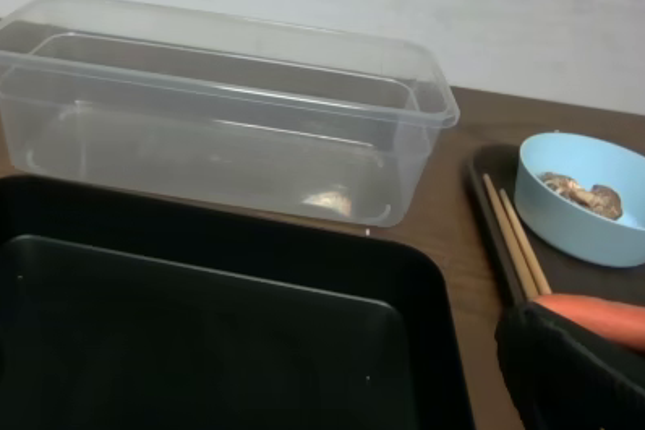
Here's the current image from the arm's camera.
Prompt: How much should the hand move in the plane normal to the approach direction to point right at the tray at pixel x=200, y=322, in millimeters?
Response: 28 mm left, 142 mm down

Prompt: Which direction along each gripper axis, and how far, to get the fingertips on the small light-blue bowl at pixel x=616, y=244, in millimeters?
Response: 240 mm right, 136 mm down, 210 mm forward

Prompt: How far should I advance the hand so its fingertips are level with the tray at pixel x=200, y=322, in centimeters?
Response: 14.7 cm

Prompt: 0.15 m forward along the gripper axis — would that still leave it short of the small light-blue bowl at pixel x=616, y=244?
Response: Yep

